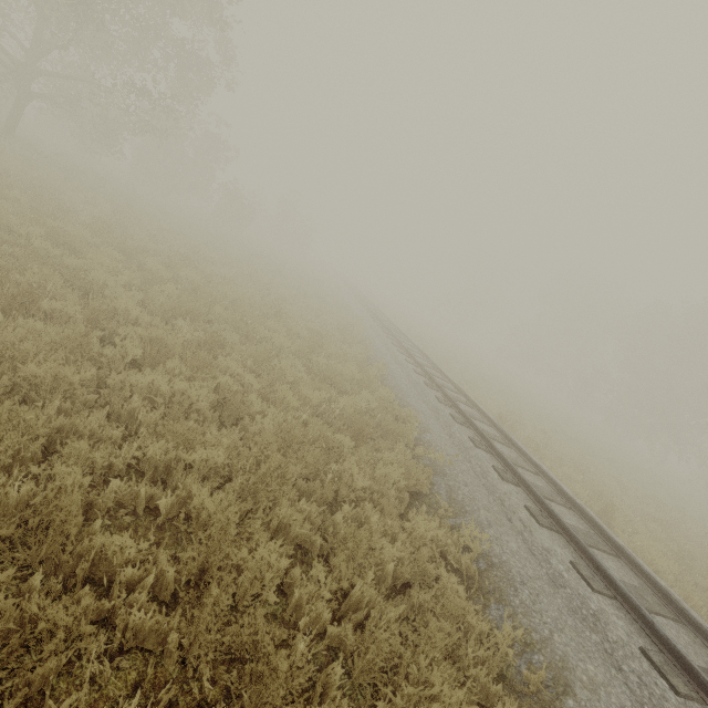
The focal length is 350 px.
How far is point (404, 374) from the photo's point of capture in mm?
12641

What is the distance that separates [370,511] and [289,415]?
2.08m

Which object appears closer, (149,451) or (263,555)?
(263,555)

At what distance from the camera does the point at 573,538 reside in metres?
6.05

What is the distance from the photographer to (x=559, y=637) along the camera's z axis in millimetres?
4043

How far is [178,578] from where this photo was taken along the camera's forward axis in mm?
2900

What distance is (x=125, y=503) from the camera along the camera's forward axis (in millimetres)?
3410

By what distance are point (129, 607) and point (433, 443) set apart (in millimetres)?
6236

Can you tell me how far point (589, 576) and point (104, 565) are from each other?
6.23 meters

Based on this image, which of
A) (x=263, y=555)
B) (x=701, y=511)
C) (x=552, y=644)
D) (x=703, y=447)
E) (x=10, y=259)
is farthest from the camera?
(x=703, y=447)

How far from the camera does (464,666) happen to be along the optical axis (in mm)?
3406

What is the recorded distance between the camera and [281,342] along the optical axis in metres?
8.70

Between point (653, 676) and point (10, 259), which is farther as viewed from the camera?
point (10, 259)

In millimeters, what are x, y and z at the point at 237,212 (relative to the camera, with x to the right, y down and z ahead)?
(-9674, -11692, 29344)

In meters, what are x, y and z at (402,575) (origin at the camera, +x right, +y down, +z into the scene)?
(0.56, 2.56, 4.09)

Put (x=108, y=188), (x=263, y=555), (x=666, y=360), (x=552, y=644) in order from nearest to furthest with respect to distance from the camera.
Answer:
(x=263, y=555), (x=552, y=644), (x=108, y=188), (x=666, y=360)

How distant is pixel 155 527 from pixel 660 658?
19.8ft

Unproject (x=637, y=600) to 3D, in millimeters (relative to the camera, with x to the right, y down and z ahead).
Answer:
(4327, 3754, 5398)

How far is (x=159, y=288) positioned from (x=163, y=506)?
6235mm

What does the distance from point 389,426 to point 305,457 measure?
2.62 m

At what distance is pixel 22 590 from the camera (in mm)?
2391

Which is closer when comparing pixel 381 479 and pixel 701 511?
pixel 381 479
